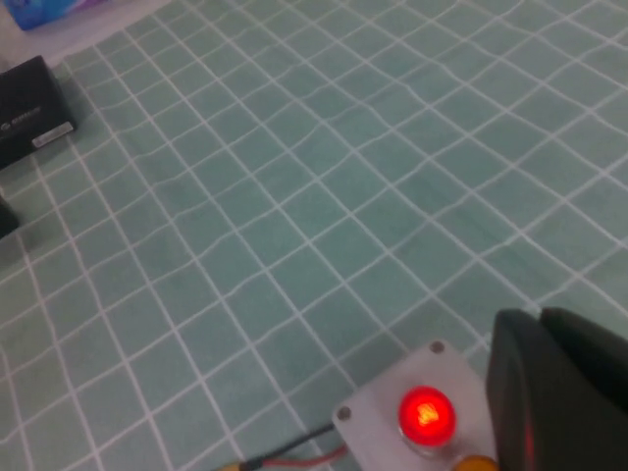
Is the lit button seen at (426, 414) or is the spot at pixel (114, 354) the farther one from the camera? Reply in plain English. Between the lit button seen at (426, 414) and the spot at pixel (114, 354), the one lying at greater depth is the spot at pixel (114, 354).
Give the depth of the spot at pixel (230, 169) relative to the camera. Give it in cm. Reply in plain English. From where the picture was taken, the spot at pixel (230, 169) is about 53.2 cm away.
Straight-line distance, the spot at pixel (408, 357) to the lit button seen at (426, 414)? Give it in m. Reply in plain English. The Euclidean distance from the spot at pixel (408, 357) to the lit button seen at (426, 414) measures 0.049 m.
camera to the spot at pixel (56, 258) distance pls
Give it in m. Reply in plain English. The camera is separated from the spot at pixel (56, 258) by 0.511 m.
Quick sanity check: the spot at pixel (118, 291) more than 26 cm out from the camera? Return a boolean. True
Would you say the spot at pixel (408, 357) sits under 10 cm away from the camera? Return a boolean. False
